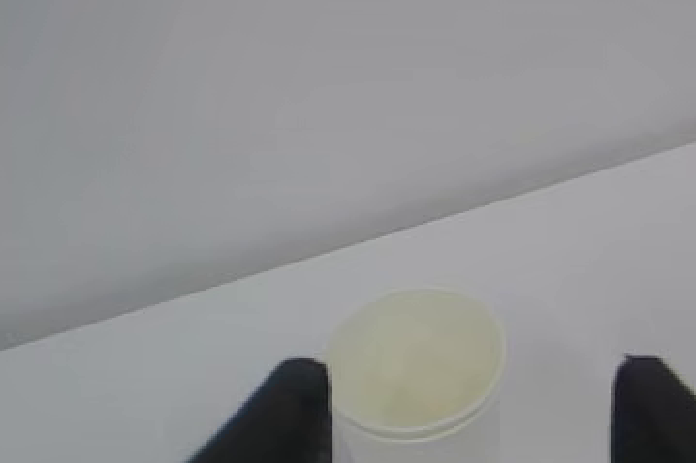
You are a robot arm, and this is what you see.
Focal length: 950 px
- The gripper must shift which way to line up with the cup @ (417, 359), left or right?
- left
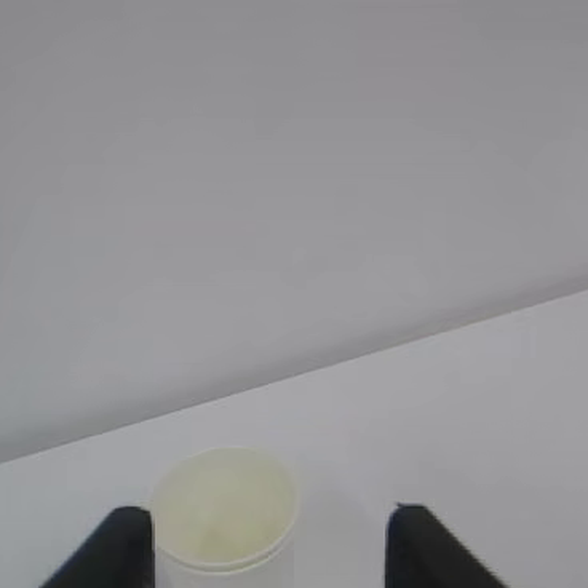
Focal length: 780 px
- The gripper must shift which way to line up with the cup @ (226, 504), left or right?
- left
